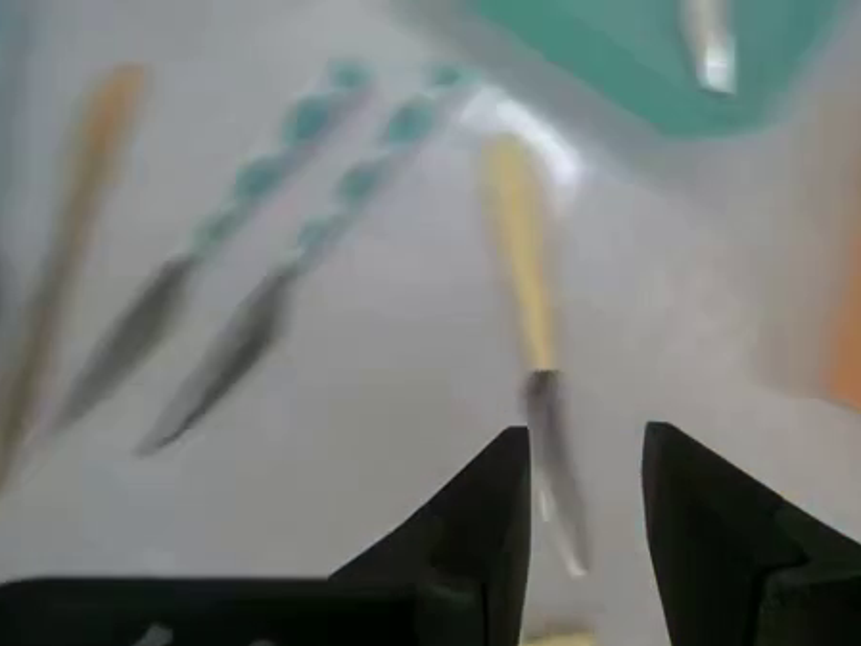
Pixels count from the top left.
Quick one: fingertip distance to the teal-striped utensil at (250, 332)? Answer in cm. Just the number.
24.0

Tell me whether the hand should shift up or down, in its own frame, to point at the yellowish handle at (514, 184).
up

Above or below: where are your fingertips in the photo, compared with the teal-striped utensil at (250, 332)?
below

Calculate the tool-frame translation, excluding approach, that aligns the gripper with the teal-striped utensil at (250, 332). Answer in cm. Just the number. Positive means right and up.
[-14.2, -4.3]

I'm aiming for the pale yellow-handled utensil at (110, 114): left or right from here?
left

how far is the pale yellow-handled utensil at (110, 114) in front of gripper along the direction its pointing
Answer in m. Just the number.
0.207

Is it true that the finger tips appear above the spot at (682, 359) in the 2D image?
no

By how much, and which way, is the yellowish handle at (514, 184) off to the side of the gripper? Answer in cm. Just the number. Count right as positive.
-1.3

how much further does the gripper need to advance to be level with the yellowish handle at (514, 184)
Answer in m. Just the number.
0.211

